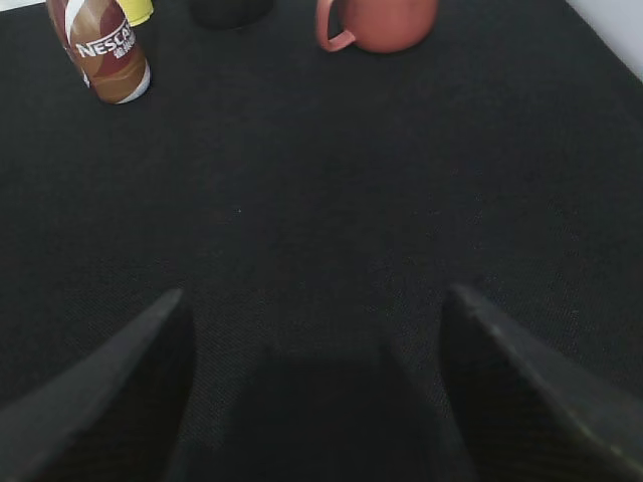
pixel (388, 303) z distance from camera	0.231 meters.
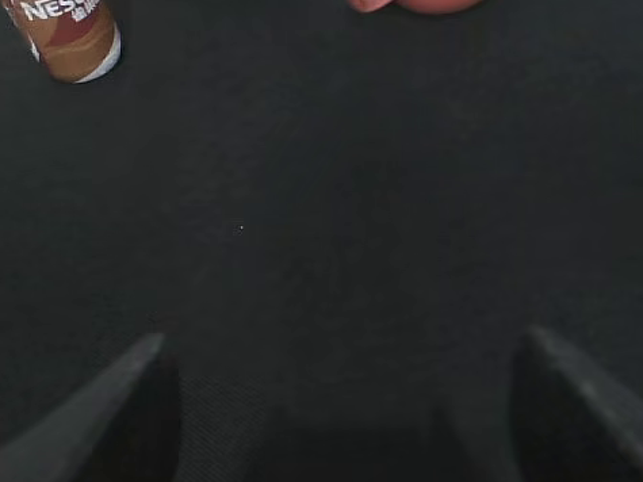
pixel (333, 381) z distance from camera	0.229 meters.
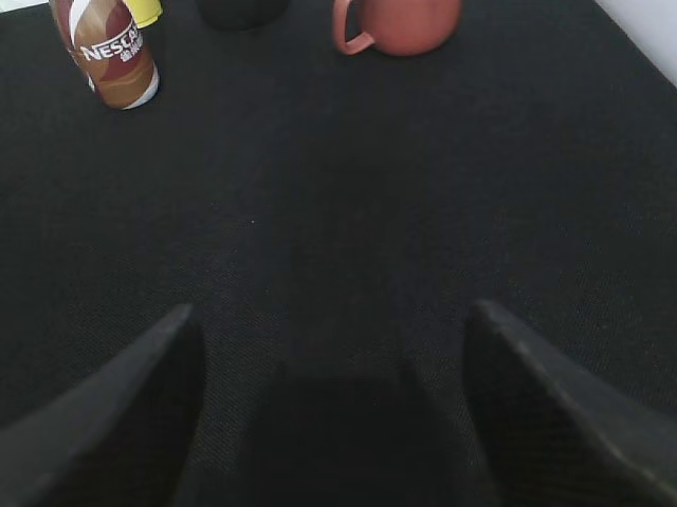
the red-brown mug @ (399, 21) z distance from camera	0.323 meters.
